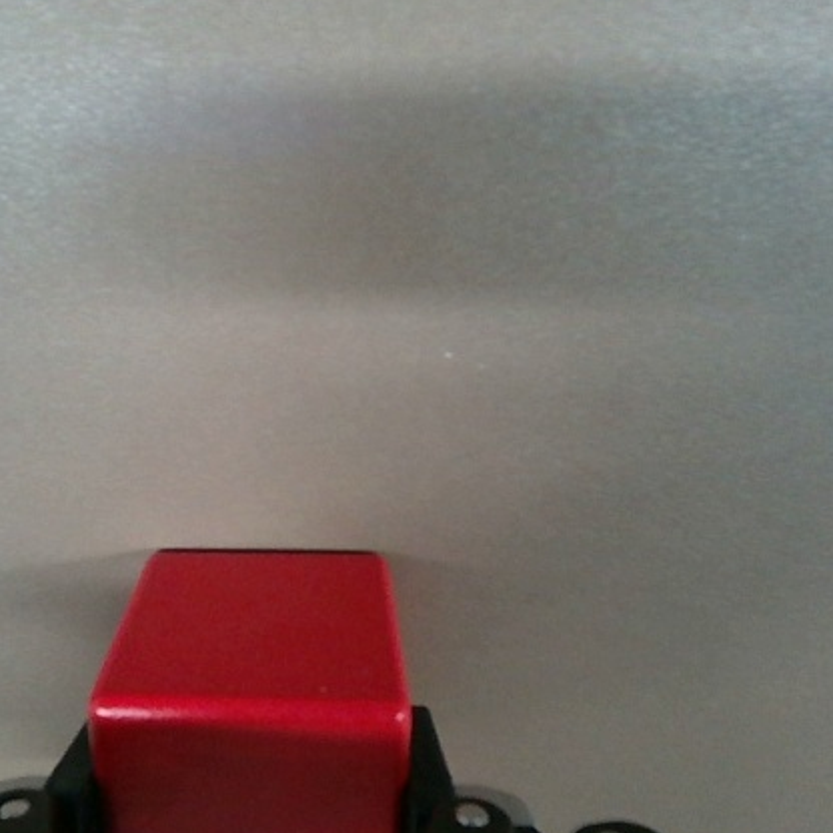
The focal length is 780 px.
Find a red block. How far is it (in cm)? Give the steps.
Position in the image: (253, 705)
Endpoints: (92, 734), (408, 740)
Size in the image = √((408 − 92)² + (740 − 734)²) = 316 px
Real size ≈ 4.8 cm
Depth = focal length × real size ÷ size in the image = 780 × 4.8 ÷ 316 = 11.8 cm
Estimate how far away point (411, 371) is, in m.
0.144
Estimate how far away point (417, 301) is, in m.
0.139
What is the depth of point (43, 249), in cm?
13.7
